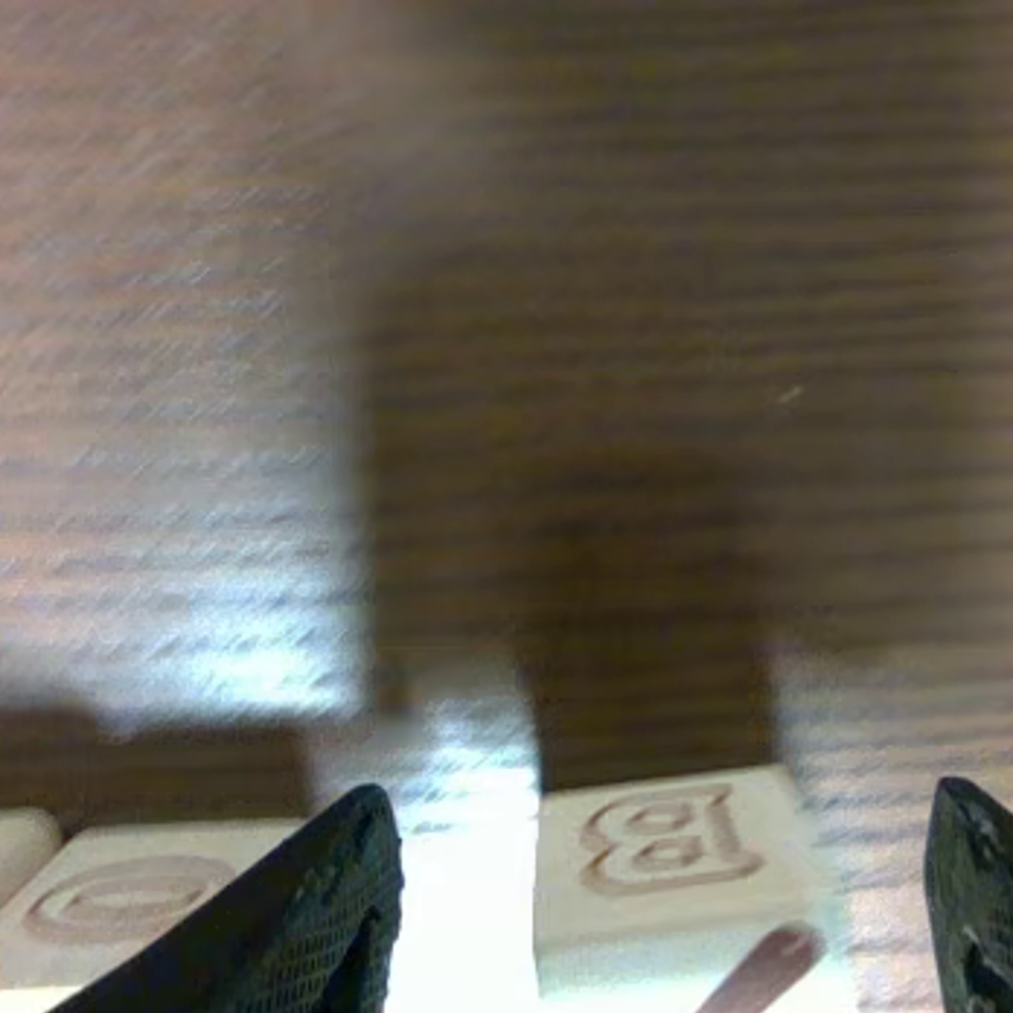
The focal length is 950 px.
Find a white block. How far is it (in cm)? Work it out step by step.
Position in the image: (691, 935)
Edge pixels: (535, 932), (837, 902)
Size in the image = sqrt((837 - 535)^2 + (932 - 902)^2) = 303 px
Real size ≈ 2.9 cm
Depth = focal length * real size / size in the image = 950 * 2.9 / 303 = 9.1 cm
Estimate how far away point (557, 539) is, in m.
0.111
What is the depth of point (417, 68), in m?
0.101
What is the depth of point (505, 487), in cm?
10.9
